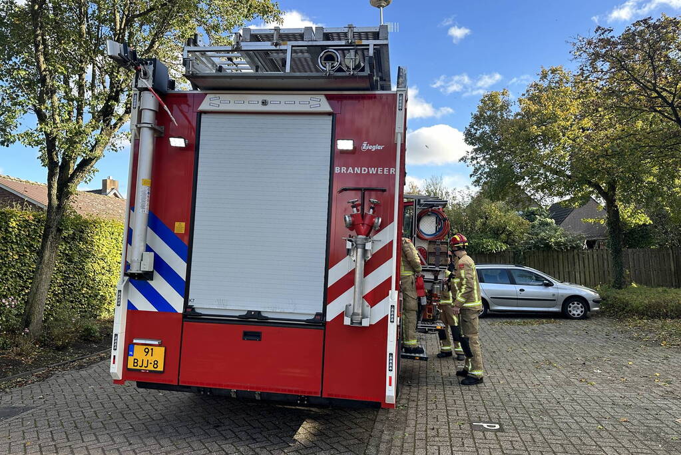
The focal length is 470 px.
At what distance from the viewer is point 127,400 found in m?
5.24

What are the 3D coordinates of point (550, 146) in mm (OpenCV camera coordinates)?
(6725, -2605, 14938)

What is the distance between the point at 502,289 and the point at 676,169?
5.15 meters

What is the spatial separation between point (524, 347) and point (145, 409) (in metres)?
6.60

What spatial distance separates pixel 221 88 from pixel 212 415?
320 centimetres

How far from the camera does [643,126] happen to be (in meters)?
11.1

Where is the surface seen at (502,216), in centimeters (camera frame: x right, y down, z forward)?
(756, -53, 2169)

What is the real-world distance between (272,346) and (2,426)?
2878 mm

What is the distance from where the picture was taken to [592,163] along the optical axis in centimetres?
1185

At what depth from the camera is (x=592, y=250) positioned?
18188 millimetres

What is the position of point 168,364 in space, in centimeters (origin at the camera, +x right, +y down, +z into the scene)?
(-144, 114, 390)

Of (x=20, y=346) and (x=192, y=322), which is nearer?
(x=192, y=322)

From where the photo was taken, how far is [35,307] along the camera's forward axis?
7.47 metres

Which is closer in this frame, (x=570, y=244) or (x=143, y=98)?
(x=143, y=98)

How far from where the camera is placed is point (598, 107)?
10938 millimetres

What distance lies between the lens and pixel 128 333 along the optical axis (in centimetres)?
395

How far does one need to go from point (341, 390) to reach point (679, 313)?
11.7m

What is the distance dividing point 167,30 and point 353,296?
22.3 feet

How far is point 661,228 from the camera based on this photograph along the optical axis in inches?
766

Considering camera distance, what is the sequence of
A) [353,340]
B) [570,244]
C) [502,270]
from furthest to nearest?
1. [570,244]
2. [502,270]
3. [353,340]

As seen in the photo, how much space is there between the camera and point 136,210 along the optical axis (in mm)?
3846

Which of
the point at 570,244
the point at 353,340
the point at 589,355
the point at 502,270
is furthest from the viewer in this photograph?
the point at 570,244
